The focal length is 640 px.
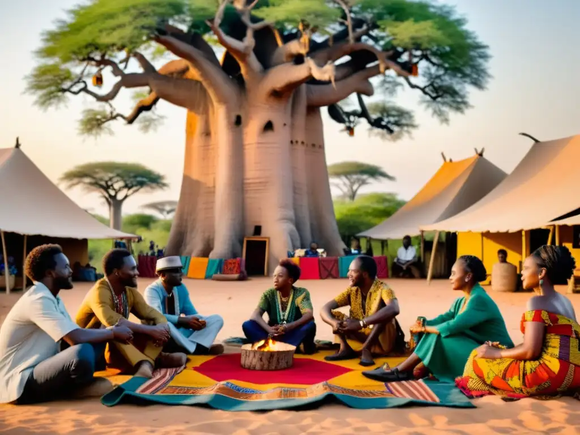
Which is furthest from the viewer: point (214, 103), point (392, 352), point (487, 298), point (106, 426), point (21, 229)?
point (214, 103)

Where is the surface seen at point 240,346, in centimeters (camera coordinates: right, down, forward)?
(-52, 136, 670)

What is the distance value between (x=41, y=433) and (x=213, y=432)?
99 centimetres

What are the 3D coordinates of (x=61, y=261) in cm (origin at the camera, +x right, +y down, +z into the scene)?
(-156, 30, 438)

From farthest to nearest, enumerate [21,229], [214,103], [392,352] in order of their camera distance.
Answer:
1. [214,103]
2. [21,229]
3. [392,352]

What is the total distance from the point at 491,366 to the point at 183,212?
17.9 m

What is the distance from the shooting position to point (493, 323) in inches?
197

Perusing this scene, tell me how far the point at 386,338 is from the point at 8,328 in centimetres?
322

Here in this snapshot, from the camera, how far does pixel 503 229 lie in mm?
12977

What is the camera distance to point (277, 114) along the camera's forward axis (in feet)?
65.5

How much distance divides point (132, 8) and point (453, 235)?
11274mm

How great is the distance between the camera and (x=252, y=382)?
16.1 ft

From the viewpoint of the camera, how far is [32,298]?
4215 mm

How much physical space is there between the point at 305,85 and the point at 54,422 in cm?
1845

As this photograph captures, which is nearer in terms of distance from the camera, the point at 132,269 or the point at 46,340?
the point at 46,340

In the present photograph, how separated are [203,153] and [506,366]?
1777 cm

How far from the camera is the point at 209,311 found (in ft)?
32.2

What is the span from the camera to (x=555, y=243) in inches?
496

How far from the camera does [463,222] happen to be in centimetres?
1466

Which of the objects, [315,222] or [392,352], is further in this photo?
[315,222]

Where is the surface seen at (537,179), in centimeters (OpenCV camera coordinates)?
(566, -86, 1465)

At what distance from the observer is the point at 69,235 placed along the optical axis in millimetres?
14398
